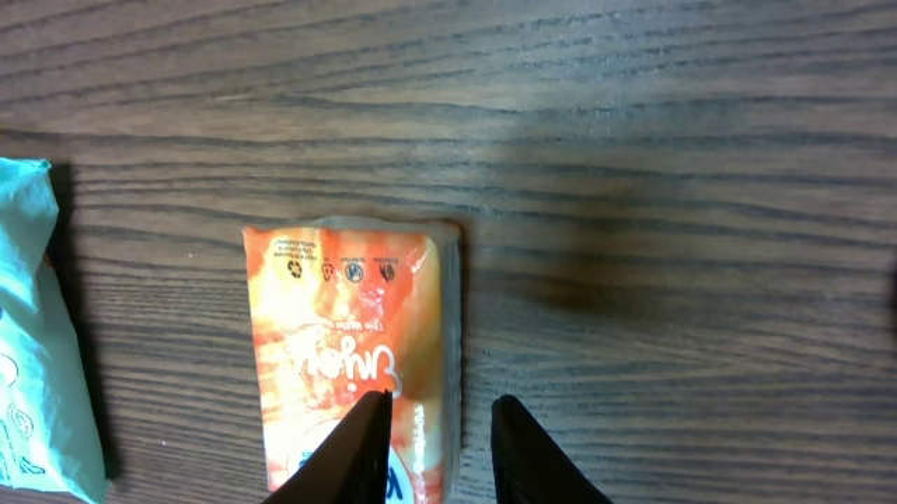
Operator: Taking the orange packet located at <353, 275> as the reference point, is the pale green packet located at <51, 454> to the right or to the left in the picture?
Robot: left
Operator: If the robot picked up the orange packet located at <353, 275> and carried it over to the pale green packet located at <51, 454>, would it move up or down in the image?
Robot: down
